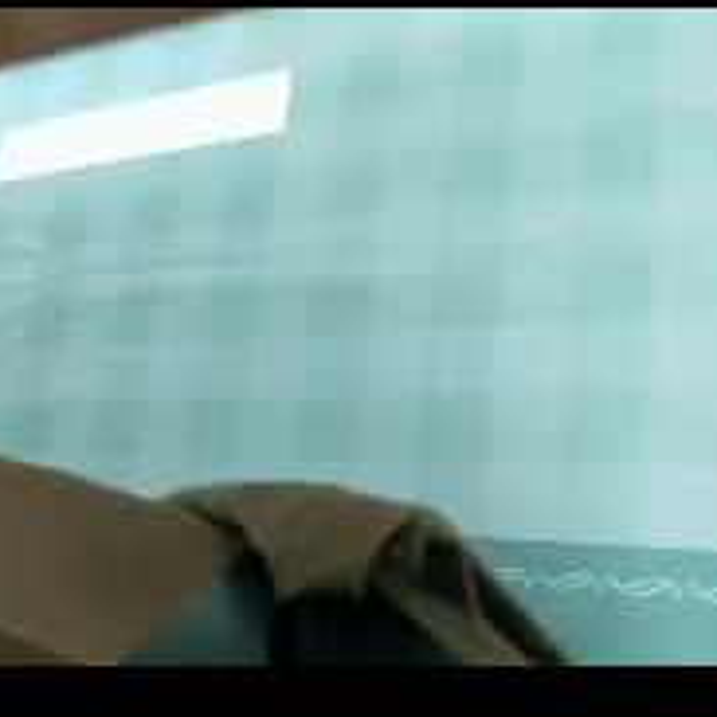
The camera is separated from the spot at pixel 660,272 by 46cm.
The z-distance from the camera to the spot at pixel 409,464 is 48cm.
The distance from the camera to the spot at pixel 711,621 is 40cm.
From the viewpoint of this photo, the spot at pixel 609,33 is 51cm away.
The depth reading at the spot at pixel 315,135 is 57cm.
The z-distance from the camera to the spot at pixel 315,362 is 52cm.
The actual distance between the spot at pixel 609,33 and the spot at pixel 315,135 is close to 18cm.
